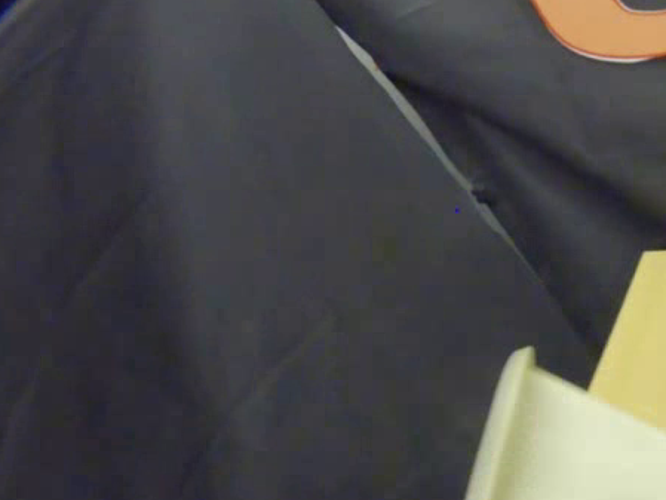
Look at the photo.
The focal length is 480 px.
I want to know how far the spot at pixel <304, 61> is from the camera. 0.828 m
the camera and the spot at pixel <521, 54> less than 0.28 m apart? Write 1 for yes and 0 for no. 0
